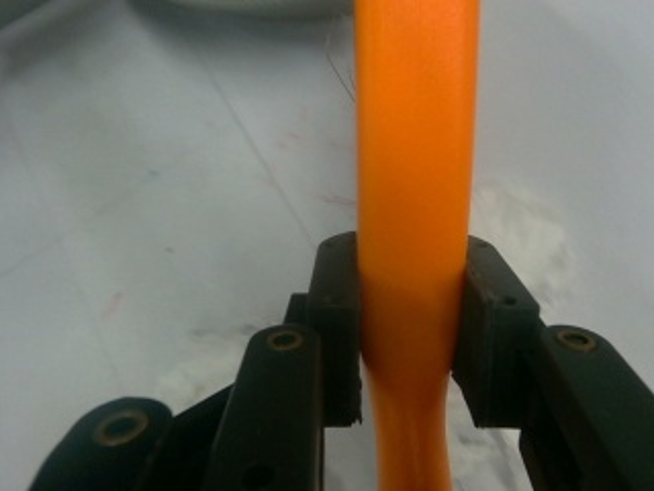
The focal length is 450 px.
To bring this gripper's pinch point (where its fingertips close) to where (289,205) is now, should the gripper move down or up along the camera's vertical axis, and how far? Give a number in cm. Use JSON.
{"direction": "up", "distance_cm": 2.2}

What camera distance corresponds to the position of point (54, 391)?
18.1 cm

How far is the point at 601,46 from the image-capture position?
0.160 meters

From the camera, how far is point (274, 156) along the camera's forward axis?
183 mm

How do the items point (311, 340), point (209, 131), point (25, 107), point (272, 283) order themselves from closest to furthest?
point (311, 340) → point (272, 283) → point (209, 131) → point (25, 107)

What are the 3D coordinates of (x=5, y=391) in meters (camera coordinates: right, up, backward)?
(-0.127, -0.058, -0.186)

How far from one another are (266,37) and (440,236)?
0.497 feet

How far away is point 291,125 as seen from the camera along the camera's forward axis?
0.604 ft

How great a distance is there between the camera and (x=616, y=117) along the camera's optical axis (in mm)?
152

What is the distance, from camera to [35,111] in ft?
0.706

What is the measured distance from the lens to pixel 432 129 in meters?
0.078

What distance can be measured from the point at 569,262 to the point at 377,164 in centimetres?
10.1

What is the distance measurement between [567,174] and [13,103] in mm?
245

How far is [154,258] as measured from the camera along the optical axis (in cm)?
18.5

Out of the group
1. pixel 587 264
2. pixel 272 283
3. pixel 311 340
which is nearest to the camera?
pixel 311 340

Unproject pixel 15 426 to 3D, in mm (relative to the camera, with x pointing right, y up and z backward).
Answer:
(-120, -70, -181)

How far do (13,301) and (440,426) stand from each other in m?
0.186

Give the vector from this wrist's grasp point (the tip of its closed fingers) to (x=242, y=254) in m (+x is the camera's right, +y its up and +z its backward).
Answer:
(-0.051, 0.003, -0.065)

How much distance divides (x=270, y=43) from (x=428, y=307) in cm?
15.4

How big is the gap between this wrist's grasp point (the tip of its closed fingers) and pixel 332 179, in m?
0.073

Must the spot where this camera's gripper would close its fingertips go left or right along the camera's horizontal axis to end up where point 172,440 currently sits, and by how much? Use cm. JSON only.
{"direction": "left", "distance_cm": 3.8}

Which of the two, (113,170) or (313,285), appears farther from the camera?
(113,170)

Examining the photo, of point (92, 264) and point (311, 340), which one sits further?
point (92, 264)

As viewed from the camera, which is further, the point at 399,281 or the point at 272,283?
the point at 272,283

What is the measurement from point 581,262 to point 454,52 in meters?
0.104

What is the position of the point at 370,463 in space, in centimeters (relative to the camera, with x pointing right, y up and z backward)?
(1.5, -7.3, -14.8)

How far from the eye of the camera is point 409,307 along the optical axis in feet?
0.281
